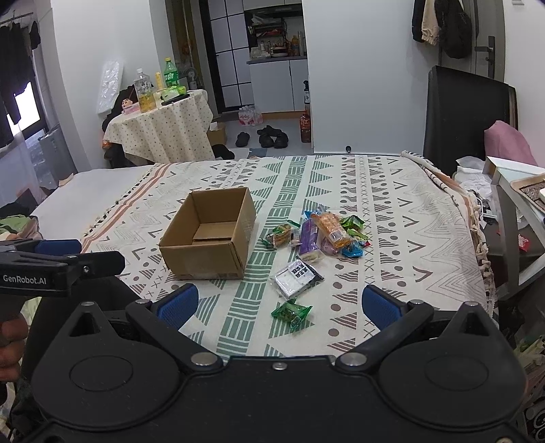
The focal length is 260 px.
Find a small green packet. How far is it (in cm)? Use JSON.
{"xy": [291, 313], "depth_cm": 39.3}
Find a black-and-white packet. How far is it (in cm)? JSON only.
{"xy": [296, 277], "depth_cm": 45.7}
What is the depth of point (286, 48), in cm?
255.0
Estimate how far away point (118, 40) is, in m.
1.338
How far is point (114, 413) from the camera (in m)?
0.031
